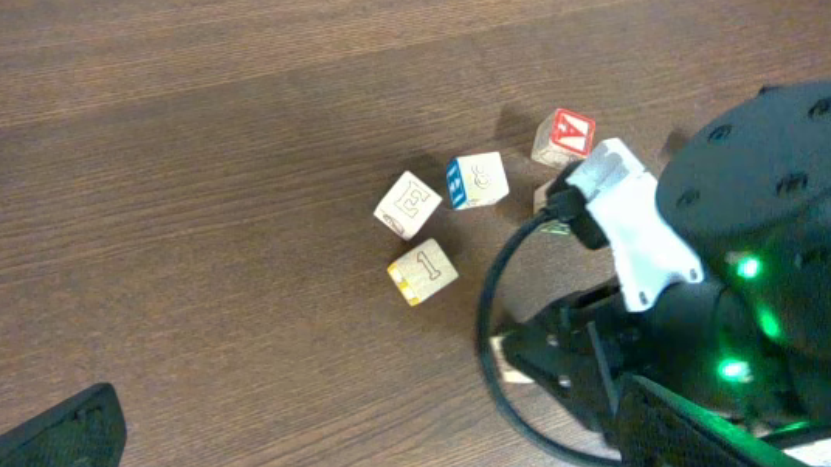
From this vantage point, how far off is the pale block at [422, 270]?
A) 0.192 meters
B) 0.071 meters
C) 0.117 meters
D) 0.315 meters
D)
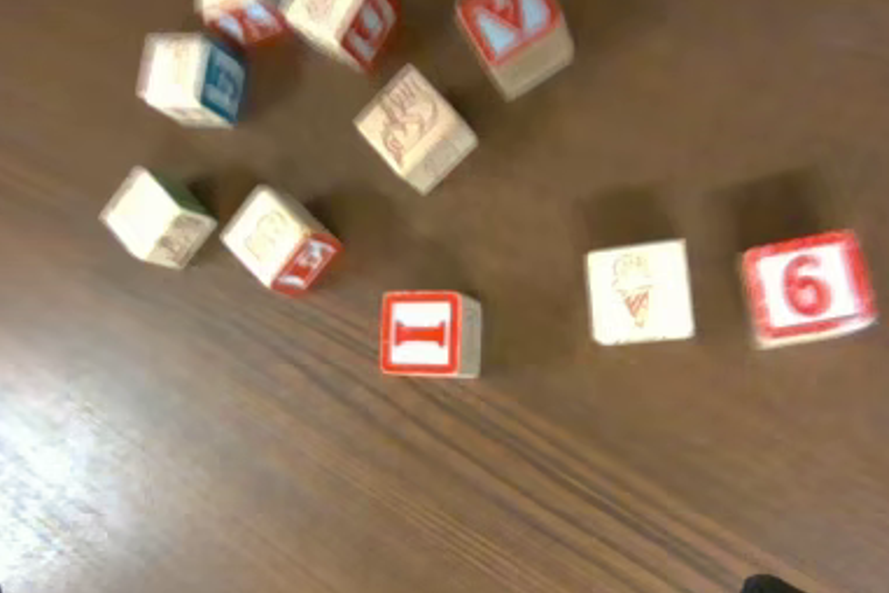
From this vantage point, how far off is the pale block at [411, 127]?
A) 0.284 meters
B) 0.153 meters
A)
